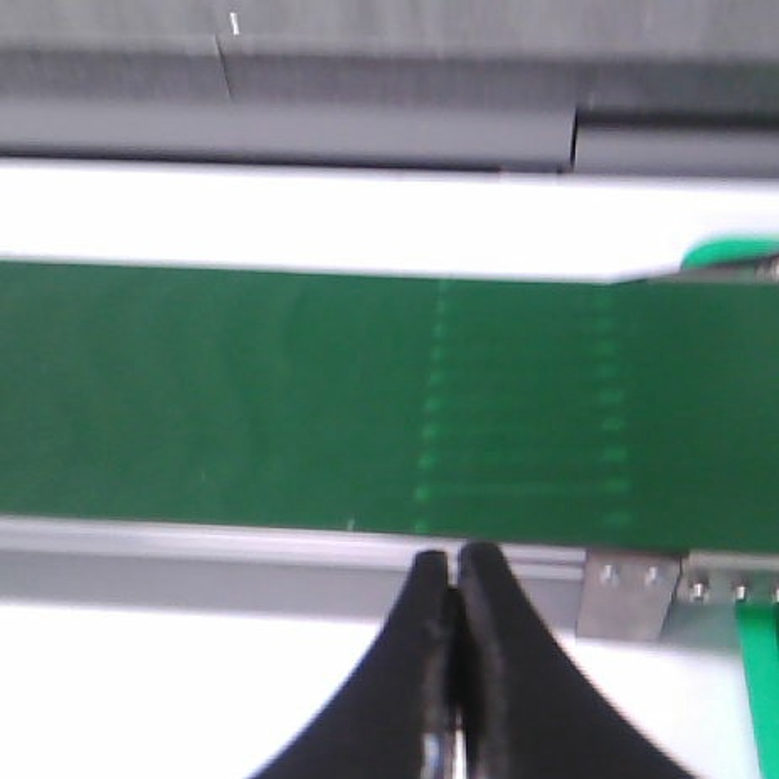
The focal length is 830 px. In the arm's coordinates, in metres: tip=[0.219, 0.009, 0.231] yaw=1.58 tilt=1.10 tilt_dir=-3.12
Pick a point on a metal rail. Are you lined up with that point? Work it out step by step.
Metal rail: at (174, 542)
Spot straight below the gripper: below the picture
Offset right in the picture ≈ -0.117 m
Offset up in the picture ≈ 0.114 m
Picture right, in the arm's axes = (cos(yaw), sin(yaw)) = (cos(1.58), sin(1.58)) = (-0.009, 1.000)
Picture up, in the arm's axes = (-sin(yaw), cos(yaw)) = (-1.000, -0.009)
Move = offset right * picture right + offset up * picture up = -0.117 * (-0.009, 1.000) + 0.114 * (-1.000, -0.009) = (-0.113, -0.118) m
Goal = tip + move = (0.219, 0.009) + (-0.113, -0.118) = (0.106, -0.109) m
Length of the move = sqrt((-0.113)^2 + (-0.118)^2) = 0.163 m
Lined up (within 0.02 m)? 0.163 >= 0.02, so no
